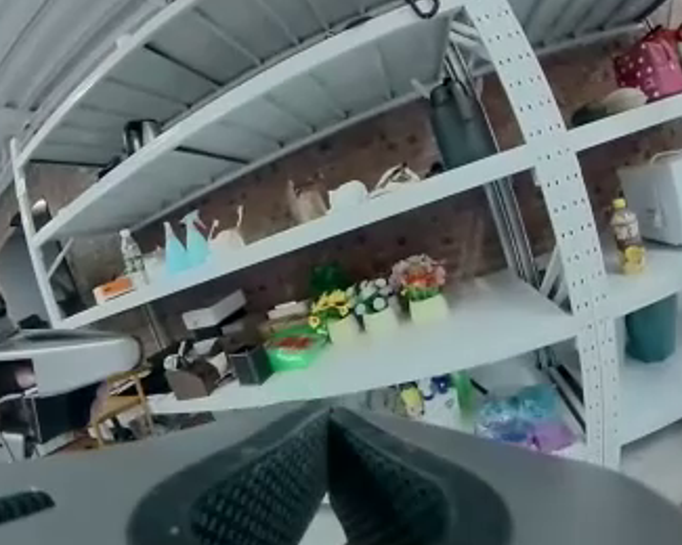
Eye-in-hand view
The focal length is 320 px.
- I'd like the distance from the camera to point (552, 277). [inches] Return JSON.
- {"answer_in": 32.8}
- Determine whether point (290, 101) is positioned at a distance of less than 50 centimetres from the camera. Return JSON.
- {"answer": false}
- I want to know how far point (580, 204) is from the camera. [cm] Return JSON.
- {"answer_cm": 63.2}
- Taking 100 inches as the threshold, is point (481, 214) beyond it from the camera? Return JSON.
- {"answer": false}
